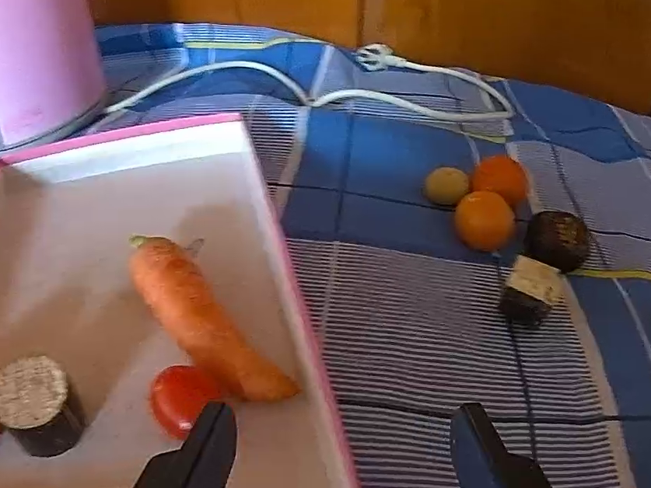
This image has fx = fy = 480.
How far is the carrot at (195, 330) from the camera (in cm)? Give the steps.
Actual size: about 2.3 cm
Edge pixels: (179, 345), (222, 308)
Apparent size = sqrt((222 - 179)^2 + (345 - 308)^2) = 57 px
Distance = focal length * actual size / apparent size = 480 * 2.3 / 57 = 19.4 cm
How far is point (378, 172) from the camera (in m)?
0.318
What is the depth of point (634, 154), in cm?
36.6
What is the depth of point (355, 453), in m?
0.170
